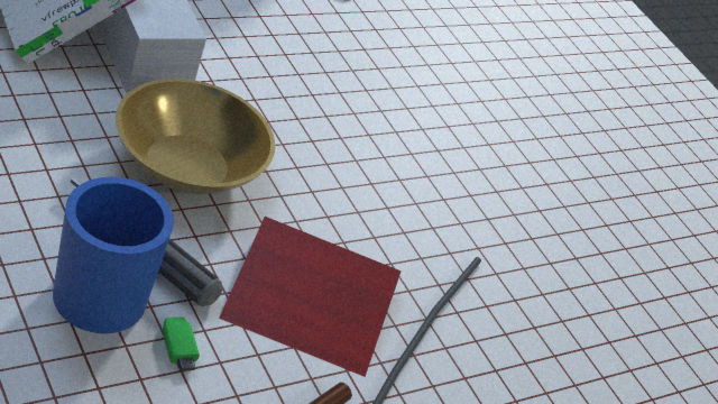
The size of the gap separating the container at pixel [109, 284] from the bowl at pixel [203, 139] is 51 mm.
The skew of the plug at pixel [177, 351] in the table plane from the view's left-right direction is 71°.
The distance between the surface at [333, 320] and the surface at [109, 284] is 134 mm.
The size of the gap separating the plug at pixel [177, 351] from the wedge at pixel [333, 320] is 20 mm.
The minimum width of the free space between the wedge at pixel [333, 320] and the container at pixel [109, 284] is 39 mm.
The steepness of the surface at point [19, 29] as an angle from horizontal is 39°.
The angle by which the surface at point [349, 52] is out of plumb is 90°.
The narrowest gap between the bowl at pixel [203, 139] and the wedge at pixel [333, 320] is 22 mm.
